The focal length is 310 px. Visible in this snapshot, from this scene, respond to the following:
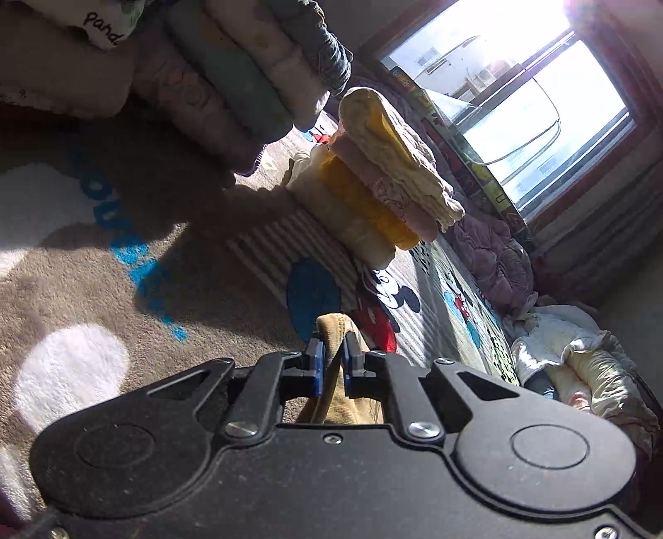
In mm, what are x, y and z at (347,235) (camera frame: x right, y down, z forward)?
(21, -47, 457)

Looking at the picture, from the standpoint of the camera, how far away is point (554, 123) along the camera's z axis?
131.7 cm

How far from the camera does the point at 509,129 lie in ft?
4.77

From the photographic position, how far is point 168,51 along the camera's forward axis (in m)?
0.21

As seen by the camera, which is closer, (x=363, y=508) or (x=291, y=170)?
(x=363, y=508)

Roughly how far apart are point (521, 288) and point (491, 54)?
4.513 feet

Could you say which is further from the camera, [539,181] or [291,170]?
[539,181]

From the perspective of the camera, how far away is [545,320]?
45.59 inches

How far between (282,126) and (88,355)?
0.30m

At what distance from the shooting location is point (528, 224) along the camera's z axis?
160.7 cm

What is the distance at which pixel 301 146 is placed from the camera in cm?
62.7

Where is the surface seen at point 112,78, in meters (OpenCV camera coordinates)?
(-0.172, -0.147, 0.159)

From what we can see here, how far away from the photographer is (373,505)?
0.04 m

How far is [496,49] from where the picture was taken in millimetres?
1315

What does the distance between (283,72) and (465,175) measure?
5.151ft

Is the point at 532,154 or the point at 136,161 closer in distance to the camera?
the point at 136,161

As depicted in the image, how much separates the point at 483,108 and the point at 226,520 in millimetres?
1964

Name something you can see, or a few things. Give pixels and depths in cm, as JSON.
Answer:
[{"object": "blanket", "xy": [232, 74], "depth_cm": 25.8}]
